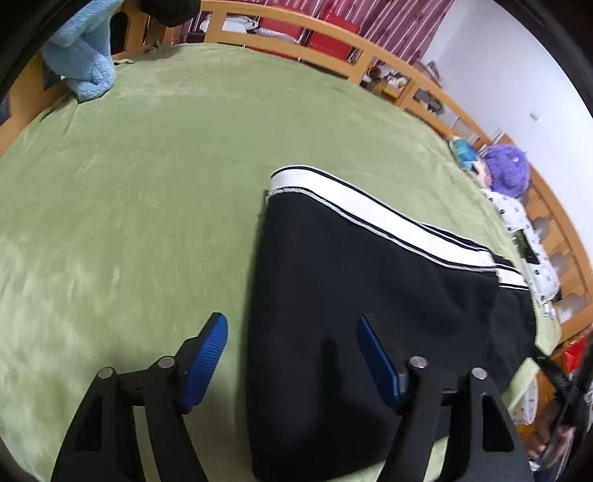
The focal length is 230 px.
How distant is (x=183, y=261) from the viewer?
0.527ft

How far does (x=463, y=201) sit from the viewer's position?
51.3cm

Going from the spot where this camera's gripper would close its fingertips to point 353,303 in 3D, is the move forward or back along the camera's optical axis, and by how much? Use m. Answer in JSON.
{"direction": "forward", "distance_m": 0.028}

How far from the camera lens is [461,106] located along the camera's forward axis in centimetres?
126.9

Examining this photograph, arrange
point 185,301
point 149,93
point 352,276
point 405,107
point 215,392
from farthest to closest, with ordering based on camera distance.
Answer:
point 405,107 > point 149,93 > point 352,276 > point 185,301 > point 215,392

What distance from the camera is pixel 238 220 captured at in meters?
0.200

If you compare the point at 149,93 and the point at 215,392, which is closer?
the point at 215,392

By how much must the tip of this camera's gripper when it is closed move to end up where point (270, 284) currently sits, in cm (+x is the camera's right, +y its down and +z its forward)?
(-1.4, -1.7, 1.8)

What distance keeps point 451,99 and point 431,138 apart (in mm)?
329

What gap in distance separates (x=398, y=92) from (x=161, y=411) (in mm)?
2013

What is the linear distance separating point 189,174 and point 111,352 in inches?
7.21

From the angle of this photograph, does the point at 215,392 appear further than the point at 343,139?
No

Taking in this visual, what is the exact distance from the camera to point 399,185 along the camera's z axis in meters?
0.365

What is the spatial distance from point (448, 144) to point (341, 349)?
1.340 m

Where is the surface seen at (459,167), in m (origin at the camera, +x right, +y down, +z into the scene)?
(0.779, -0.420, 0.799)

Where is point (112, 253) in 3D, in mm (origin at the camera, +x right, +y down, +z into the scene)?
(-143, -3, 140)

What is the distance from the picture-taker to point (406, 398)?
2.38 inches

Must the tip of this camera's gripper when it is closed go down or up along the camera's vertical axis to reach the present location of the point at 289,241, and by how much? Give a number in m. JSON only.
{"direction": "up", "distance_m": 0.047}

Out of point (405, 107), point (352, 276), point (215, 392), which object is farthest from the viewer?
point (405, 107)

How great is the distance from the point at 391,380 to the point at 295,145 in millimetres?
321

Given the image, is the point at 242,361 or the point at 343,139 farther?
the point at 343,139

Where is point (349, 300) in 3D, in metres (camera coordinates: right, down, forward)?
(0.040, 0.030, 0.158)

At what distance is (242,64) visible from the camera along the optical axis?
0.526m

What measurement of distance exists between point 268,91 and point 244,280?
481mm

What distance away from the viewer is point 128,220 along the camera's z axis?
16.0cm

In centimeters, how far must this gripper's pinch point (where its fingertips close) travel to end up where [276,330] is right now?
1.3

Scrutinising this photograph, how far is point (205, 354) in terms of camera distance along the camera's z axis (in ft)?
0.275
